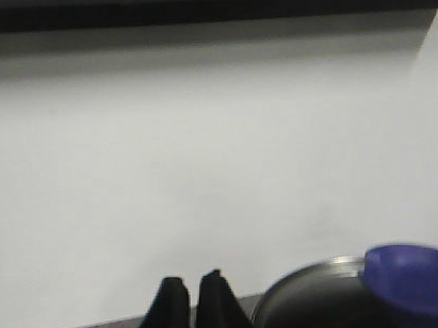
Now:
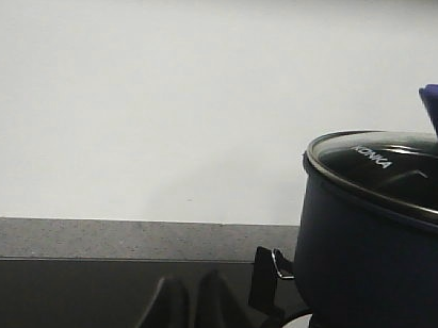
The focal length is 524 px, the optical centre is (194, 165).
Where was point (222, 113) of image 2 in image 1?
[164, 204]
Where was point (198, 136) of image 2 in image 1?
[143, 231]
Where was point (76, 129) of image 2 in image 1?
[8, 252]
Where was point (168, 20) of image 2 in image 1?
[88, 126]
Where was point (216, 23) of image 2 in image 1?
[142, 119]
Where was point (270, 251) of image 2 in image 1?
out of view
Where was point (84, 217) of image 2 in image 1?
out of view
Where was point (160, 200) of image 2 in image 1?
[114, 299]
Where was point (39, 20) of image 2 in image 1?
out of view
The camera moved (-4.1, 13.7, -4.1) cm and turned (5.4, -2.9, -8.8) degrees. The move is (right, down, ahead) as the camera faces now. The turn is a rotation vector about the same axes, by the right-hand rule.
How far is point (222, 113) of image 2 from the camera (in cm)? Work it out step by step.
Same point in image 1: (164, 204)
Lens distortion: small
Without the rotation = (164, 204) rotated by (-5.4, 2.9, 8.8) degrees = (181, 251)
Disparity in y = 251 - 113 = 138 px
Pixels from centre = 251 - 165 = 86 px
Depth = (focal length * move down - pixels from centre * move ahead) / disparity = (524 * 13.7 - 86 * (-4.1)) / 138 = (7178.8 - (-352.6)) / 138 = 7531.4 / 138 = 54.6 cm
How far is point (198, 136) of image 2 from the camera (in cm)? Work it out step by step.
Same point in image 1: (143, 231)
Lens distortion: small
Without the rotation = (143, 231) rotated by (-5.4, 2.9, 8.8) degrees = (156, 275)
Disparity in y = 275 - 136 = 139 px
Pixels from centre = 275 - 165 = 110 px
Depth = (focal length * move down - pixels from centre * move ahead) / disparity = (524 * 13.7 - 110 * (-4.1)) / 139 = (7178.8 - (-451)) / 139 = 7629.8 / 139 = 54.9 cm
